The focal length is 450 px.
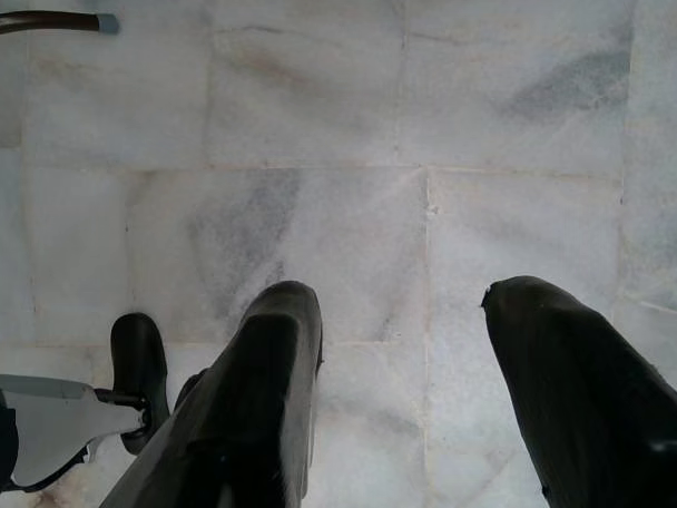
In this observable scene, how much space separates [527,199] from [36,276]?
721 mm

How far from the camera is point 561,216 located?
647 millimetres

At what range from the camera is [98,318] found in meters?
0.66

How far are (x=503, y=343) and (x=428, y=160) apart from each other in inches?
23.03

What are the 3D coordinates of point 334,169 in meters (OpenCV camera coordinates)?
(-0.006, -0.121, 0.651)

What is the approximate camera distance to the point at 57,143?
0.65 metres

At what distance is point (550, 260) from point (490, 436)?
0.27 m

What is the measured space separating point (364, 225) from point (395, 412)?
273 millimetres

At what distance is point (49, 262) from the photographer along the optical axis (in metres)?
0.66

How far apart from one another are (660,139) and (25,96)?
3.017 feet

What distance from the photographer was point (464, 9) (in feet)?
2.12

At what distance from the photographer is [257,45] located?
2.134 feet

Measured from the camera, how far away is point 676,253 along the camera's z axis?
644mm

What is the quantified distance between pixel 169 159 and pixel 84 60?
7.48 inches

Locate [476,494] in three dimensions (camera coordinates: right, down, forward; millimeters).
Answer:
(197, 344, 644)

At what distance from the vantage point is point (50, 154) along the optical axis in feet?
2.14

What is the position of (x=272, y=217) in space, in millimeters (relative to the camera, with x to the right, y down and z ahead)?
(-96, -52, 653)

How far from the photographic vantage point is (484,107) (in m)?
0.65
